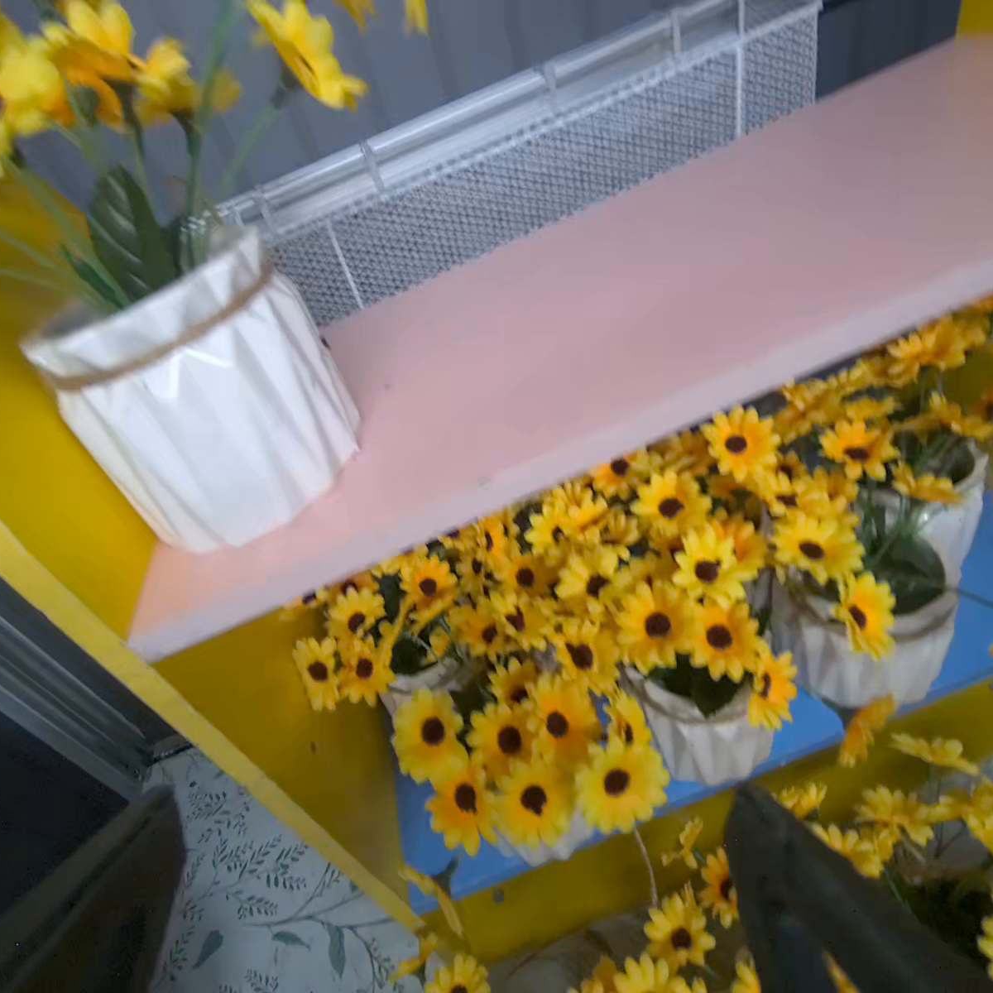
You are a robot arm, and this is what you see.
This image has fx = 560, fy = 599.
In a left-right mirrored copy of this photo, which side shows the sunflower pot at (x=845, y=677), right or left? Left
To drag the white pot at (x=199, y=390) away from the centre of the photo, which way should it be pulled, right or left? Left
If you stood where the camera is, facing the same way, which way, right or left, would you turn your head to look straight at the sunflower pot at (x=845, y=677)? Right
Which half of the photo would you search to find the white pot at (x=199, y=390), left or right? Left
